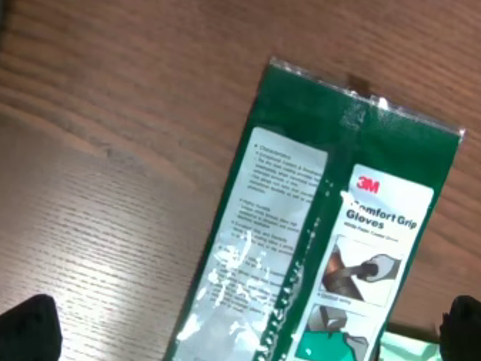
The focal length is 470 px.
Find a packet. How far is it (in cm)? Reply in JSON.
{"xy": [343, 159], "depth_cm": 29.8}
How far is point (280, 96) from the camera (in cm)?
29.3
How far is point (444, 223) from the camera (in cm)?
32.7
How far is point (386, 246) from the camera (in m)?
0.308
